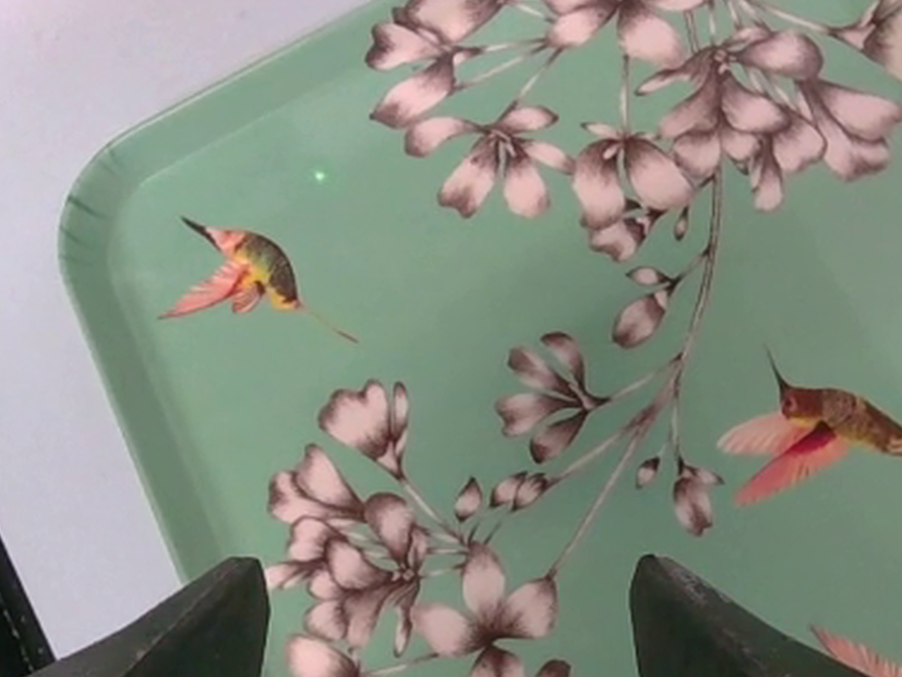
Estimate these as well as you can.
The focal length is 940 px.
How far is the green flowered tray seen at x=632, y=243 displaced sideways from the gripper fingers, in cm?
Right by 6 cm
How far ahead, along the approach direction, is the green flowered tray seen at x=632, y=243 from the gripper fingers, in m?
0.19 m
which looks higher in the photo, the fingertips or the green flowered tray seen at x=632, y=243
The green flowered tray seen at x=632, y=243
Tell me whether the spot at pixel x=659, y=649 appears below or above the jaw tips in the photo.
Below
